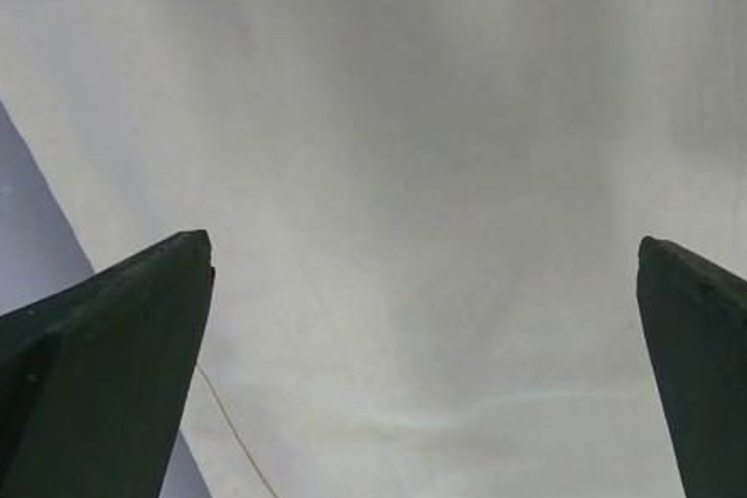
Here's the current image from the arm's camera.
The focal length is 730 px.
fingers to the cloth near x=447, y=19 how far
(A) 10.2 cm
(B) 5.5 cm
B
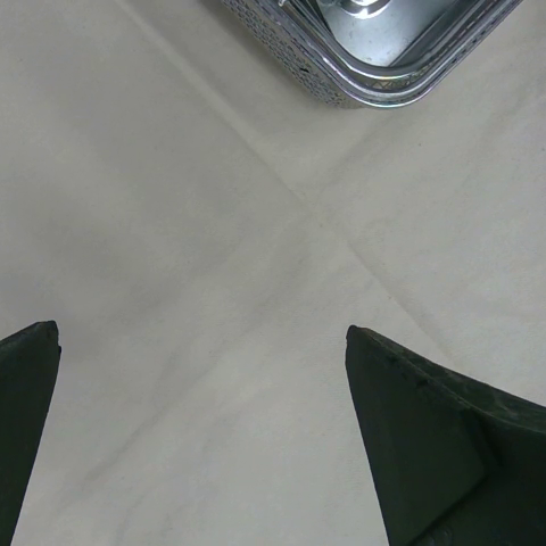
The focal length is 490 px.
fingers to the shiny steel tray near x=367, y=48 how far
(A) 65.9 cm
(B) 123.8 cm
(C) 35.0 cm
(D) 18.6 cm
D
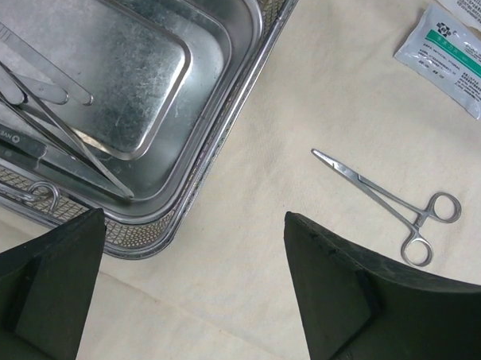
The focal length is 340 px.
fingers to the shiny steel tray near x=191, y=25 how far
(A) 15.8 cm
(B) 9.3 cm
A
